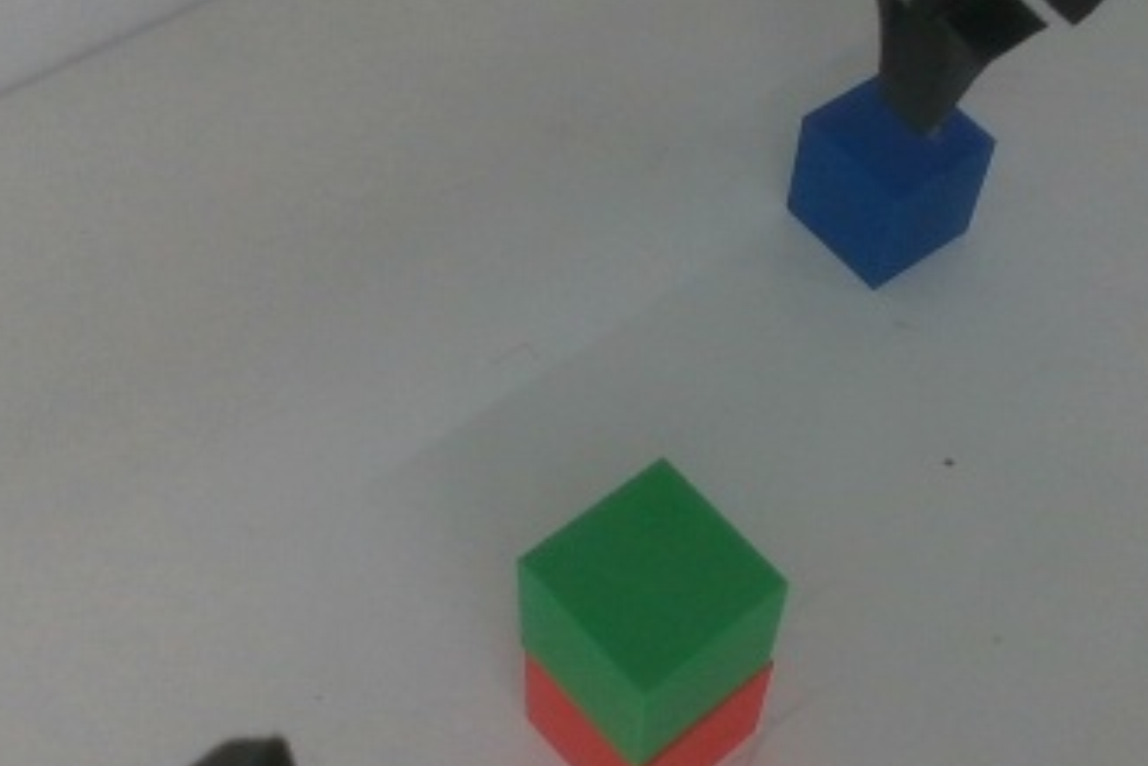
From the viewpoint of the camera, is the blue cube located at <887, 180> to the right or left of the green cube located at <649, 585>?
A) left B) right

B

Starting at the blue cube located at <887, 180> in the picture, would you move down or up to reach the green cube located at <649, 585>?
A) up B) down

B

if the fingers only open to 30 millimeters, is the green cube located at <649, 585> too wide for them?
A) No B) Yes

B

